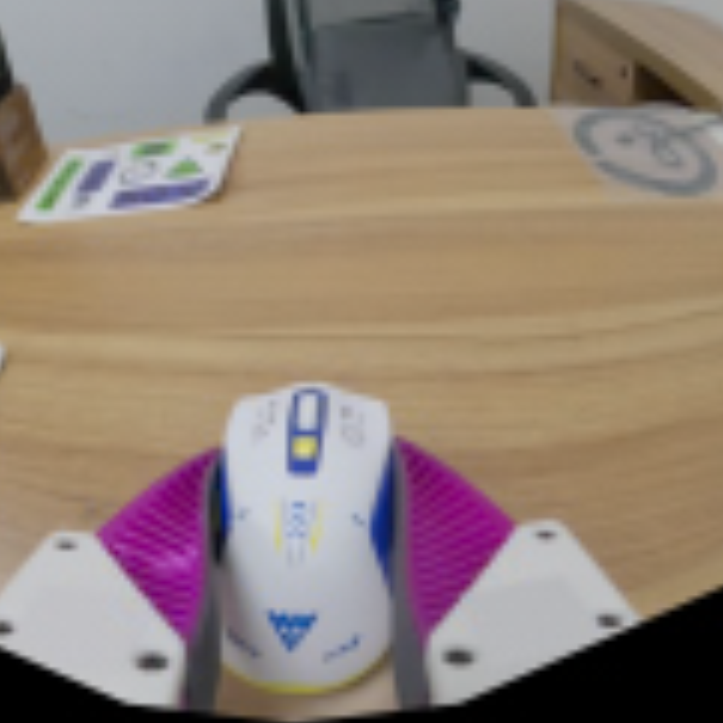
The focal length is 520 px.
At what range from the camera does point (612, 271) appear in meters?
0.317

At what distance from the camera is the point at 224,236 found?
1.186 ft

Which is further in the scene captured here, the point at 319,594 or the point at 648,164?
the point at 648,164

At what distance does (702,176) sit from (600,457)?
13.14 inches

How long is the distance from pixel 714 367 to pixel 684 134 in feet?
1.102

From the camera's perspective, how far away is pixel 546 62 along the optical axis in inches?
56.38

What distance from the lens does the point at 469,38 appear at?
138.1cm

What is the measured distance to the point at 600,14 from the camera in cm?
81.1

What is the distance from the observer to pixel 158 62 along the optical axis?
138.2 cm

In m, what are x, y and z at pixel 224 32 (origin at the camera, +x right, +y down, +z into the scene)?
(-0.406, -0.993, 1.329)

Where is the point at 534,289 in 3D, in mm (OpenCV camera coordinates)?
(108, -40, 311)

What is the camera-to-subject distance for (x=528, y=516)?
219mm

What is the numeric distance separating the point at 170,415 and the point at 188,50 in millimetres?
1543

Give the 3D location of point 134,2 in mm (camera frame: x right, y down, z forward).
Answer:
(-688, -1085, 1220)

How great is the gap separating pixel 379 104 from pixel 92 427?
2.850 feet

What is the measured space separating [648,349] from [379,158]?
0.274 m

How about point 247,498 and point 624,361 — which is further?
point 624,361

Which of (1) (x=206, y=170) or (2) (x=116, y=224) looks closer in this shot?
(2) (x=116, y=224)

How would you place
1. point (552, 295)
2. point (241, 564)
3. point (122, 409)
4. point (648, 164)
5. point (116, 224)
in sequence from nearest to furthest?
point (241, 564), point (122, 409), point (552, 295), point (116, 224), point (648, 164)

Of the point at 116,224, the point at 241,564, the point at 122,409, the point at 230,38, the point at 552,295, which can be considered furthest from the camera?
the point at 230,38

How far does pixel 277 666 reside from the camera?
12.0cm

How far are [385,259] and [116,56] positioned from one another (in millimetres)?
1574

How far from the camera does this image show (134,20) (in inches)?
49.71
